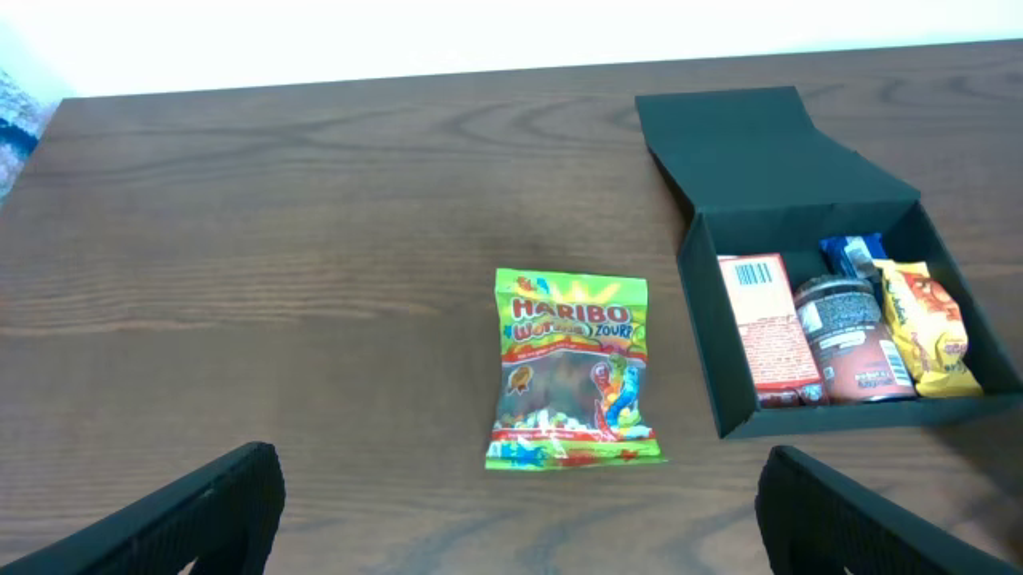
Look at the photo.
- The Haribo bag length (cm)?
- 17.3cm
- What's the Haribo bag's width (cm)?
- 12.2cm
